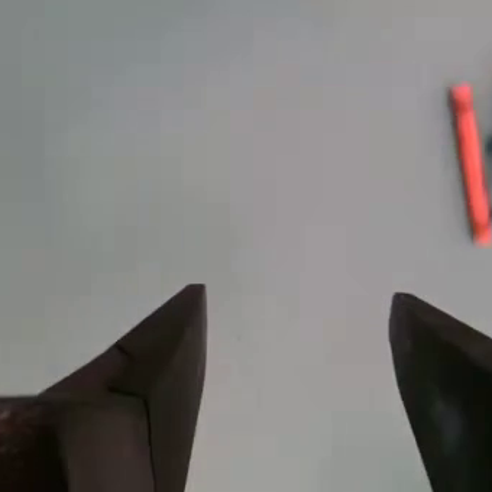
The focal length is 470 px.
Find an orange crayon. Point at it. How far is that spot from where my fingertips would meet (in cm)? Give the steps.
Where the fingertips would meet: pixel (303, 313), depth ≈ 10.9 cm
Orange crayon: pixel (460, 93), depth ≈ 22.2 cm
Ahead = object depth - fingertip depth = 22.2 - 10.9 = 11.3 cm
Right of the fingertips ≈ 8.6 cm
Down from the fingertips ≈ -8.5 cm
Total distance = √(ahead² + right² + down²) = √(11.3² + 8.6² + (-8.5)²) = 16.5 cm
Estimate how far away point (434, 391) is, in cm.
8.4
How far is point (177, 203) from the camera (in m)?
0.194
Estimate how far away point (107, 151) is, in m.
0.182
